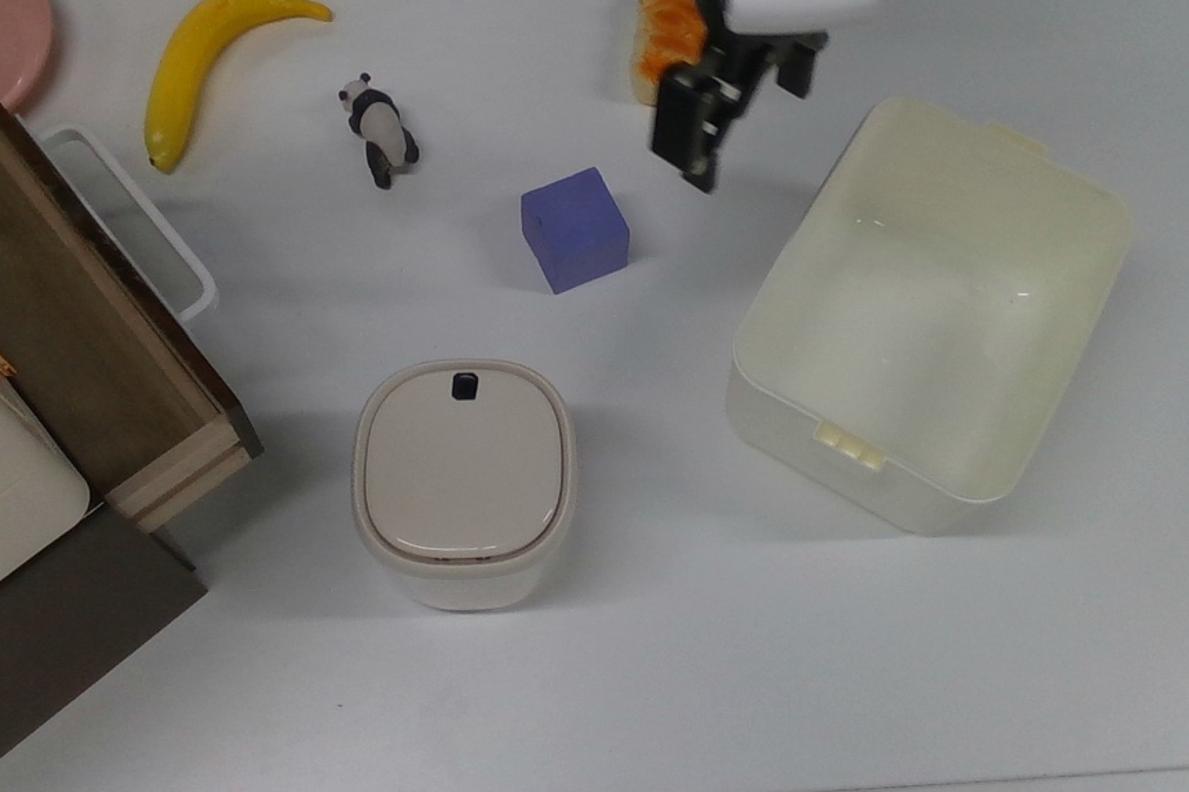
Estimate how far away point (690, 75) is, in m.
0.61
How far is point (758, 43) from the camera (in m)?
0.63
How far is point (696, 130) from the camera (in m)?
0.63
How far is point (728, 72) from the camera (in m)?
0.62
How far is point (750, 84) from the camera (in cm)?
63.7
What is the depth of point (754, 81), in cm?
64.0
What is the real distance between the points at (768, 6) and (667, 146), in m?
0.14
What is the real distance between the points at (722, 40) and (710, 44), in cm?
1.3
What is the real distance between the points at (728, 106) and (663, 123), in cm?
3.7
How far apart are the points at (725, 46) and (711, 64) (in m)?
0.01
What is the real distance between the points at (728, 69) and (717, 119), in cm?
3.4
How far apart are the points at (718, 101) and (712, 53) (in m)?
0.03
